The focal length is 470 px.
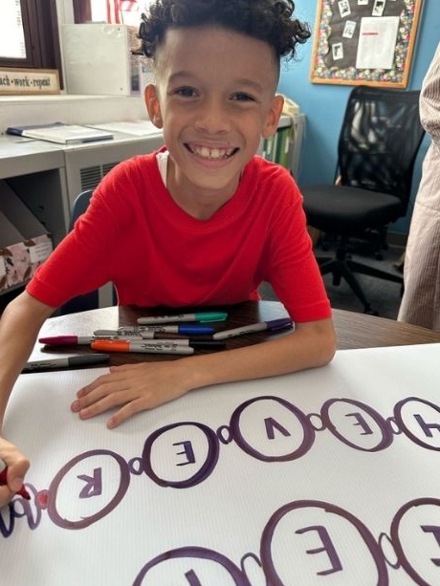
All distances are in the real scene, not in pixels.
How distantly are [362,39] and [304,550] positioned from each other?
290 centimetres

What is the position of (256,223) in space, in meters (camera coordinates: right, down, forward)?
(0.06, -0.12, 0.82)

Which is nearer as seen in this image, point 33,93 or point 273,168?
point 273,168

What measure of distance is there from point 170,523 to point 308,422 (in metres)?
0.19

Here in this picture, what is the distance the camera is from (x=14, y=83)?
183 centimetres

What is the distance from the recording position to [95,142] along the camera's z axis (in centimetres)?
153

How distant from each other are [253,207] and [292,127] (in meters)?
2.15

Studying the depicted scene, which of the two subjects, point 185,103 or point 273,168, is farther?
point 273,168

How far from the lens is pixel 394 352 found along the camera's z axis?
65 centimetres

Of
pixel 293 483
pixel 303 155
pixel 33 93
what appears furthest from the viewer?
pixel 303 155

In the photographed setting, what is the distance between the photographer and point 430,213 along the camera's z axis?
1.12m

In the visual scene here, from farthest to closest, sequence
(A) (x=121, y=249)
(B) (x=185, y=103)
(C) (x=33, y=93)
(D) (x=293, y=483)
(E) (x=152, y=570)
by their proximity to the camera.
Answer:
(C) (x=33, y=93) > (A) (x=121, y=249) > (B) (x=185, y=103) > (D) (x=293, y=483) > (E) (x=152, y=570)

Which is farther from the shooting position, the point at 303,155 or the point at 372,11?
the point at 303,155

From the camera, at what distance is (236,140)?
2.36ft

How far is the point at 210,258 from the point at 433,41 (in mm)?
2423

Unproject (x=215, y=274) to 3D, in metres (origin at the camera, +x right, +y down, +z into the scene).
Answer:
(-0.01, -0.03, 0.86)

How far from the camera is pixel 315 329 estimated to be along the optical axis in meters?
0.66

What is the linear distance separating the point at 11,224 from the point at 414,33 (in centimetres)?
233

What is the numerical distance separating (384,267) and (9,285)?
82.5 inches

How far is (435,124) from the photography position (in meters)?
1.01

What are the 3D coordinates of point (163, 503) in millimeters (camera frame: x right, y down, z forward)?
(-49, 183, 414)

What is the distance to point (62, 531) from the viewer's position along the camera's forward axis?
0.39m

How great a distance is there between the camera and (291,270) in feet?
2.44
